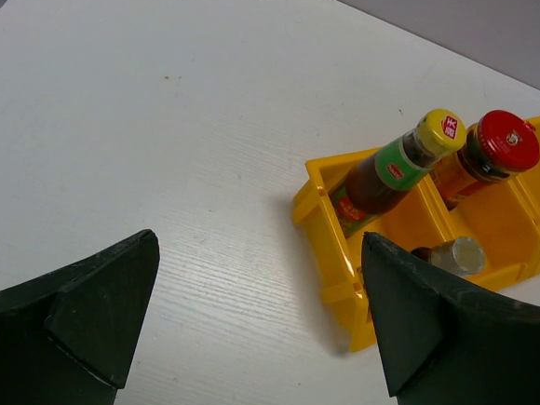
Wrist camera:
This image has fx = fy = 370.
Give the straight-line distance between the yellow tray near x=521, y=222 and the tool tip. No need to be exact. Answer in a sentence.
Measured at the fingertips, my distance to the yellow tray is 0.38 m.
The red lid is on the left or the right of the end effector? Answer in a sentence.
Aligning the TCP with the red lid requires a shift to the right.
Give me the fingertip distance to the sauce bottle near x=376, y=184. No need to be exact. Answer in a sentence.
The sauce bottle near x=376, y=184 is located 0.18 m from the end effector's fingertips.
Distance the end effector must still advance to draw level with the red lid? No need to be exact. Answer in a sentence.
The forward offset of the red lid from the gripper's fingertips along the gripper's axis is 0.18 m.
